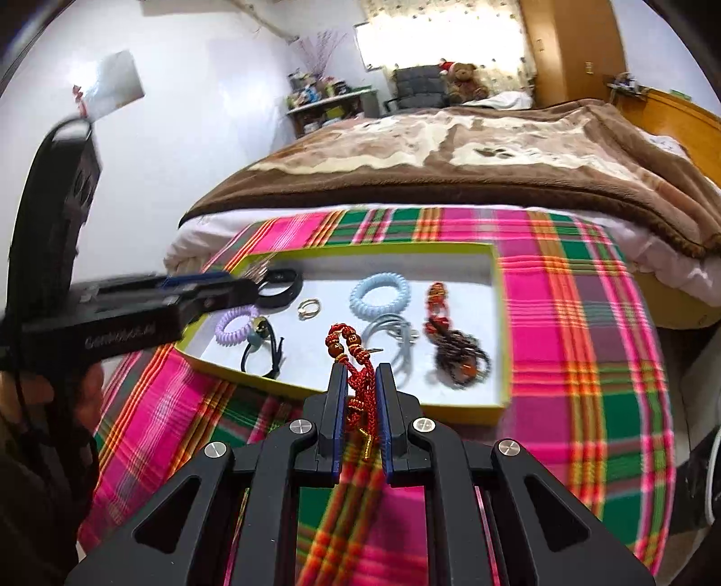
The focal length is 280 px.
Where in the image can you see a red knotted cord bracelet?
[356,361]

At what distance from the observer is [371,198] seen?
0.50 metres

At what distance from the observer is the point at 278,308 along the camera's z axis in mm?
275

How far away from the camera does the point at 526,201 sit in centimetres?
37.9

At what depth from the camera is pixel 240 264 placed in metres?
0.31

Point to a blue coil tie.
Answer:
[381, 293]

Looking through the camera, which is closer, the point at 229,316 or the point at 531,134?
the point at 229,316

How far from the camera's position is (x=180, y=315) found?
99 millimetres

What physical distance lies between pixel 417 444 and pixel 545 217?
1.086 ft

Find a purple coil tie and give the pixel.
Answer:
(237,329)

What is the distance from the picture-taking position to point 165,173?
114.7 cm

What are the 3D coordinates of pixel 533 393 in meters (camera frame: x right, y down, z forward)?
(0.116, 0.060, 0.151)

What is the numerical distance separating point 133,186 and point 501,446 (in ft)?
5.42

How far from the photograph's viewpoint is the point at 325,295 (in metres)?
0.27

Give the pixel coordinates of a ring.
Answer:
[309,309]

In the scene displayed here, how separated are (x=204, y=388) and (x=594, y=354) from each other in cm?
33.1

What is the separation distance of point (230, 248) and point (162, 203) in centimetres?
123.8

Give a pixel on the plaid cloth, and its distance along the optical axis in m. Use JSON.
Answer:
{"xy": [581, 343], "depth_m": 0.160}

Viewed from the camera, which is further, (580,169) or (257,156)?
(257,156)

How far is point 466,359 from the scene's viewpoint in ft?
0.56

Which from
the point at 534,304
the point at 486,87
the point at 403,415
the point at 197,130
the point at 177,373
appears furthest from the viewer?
the point at 486,87

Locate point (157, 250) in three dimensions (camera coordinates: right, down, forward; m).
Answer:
(-1.089, -0.285, 1.202)
